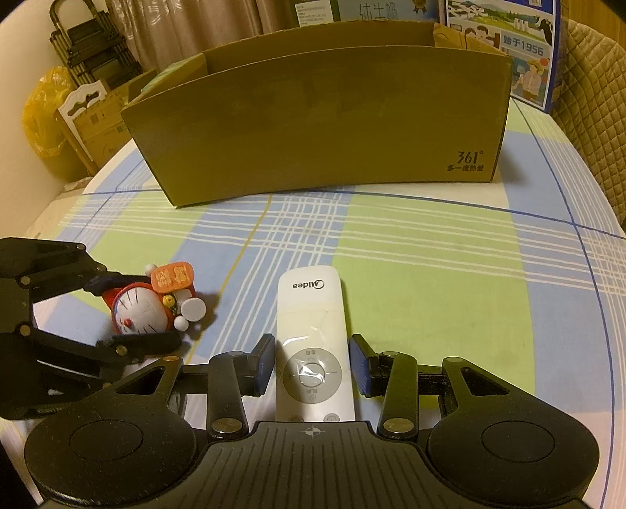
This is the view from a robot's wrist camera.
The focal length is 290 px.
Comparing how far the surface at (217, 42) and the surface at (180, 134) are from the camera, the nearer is the surface at (180, 134).
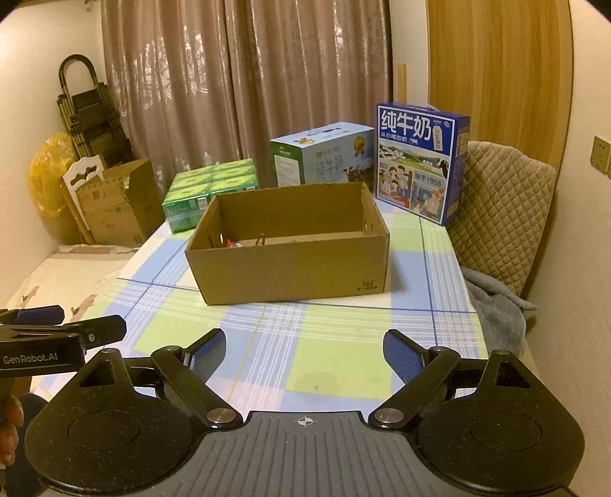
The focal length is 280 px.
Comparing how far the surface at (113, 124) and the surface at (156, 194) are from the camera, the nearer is the surface at (156, 194).
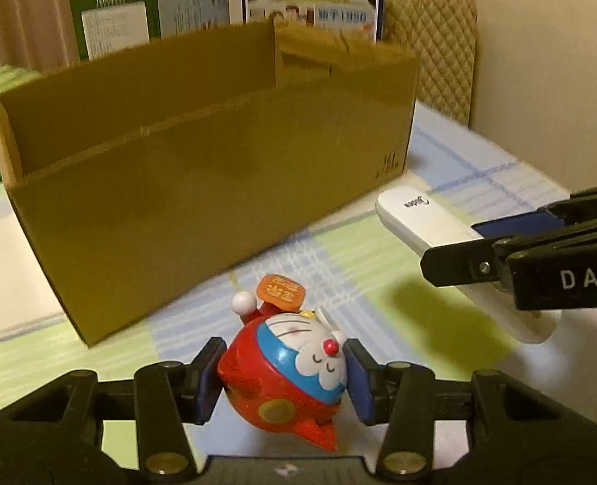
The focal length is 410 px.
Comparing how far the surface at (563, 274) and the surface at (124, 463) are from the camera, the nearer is the surface at (563, 274).
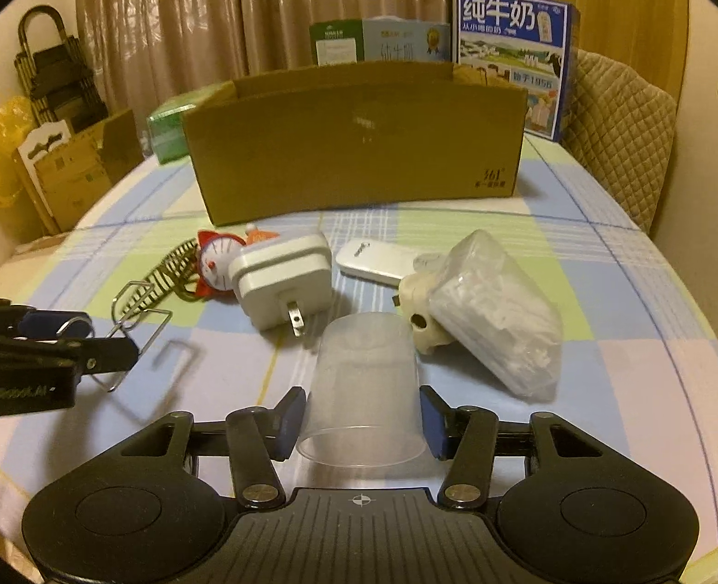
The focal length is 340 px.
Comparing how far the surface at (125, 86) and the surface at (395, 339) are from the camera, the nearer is the surface at (395, 339).
